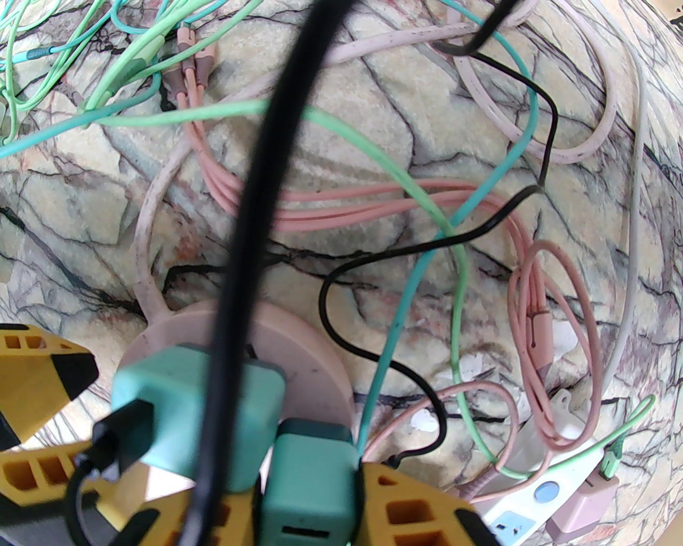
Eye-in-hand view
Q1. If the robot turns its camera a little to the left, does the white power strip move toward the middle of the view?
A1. no

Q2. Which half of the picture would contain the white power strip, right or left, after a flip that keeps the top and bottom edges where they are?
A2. left

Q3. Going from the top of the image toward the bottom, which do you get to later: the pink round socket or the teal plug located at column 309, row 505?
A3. the teal plug

